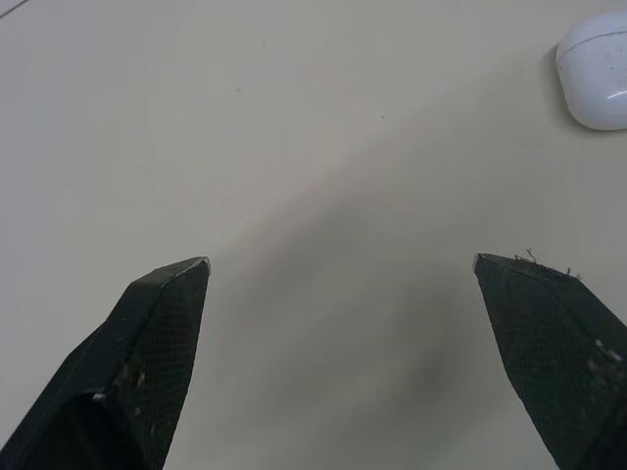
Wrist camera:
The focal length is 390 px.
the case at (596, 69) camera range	0.130 metres
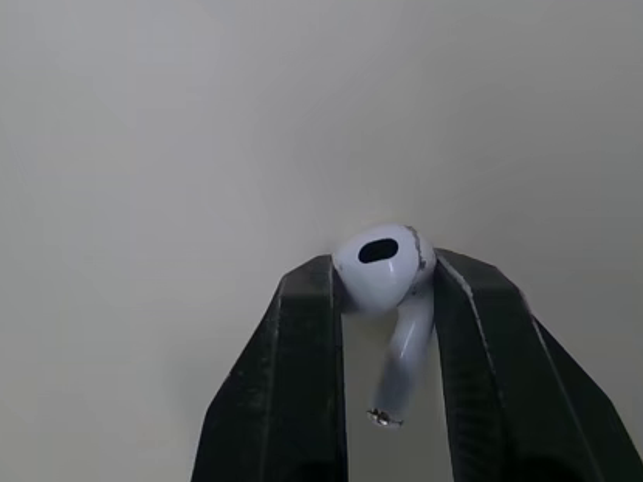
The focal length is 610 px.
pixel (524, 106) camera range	0.095 metres
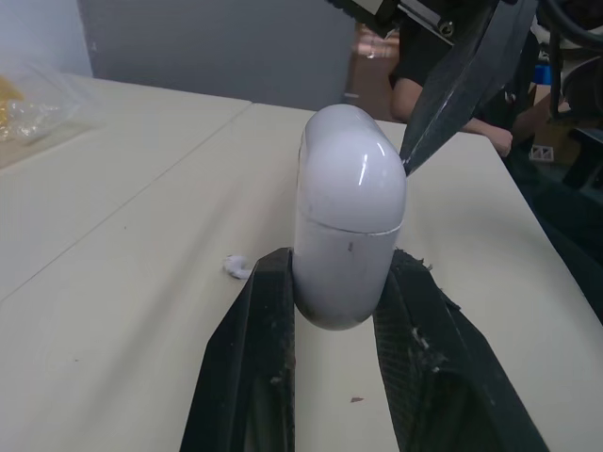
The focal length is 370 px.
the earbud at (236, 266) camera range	0.268 metres
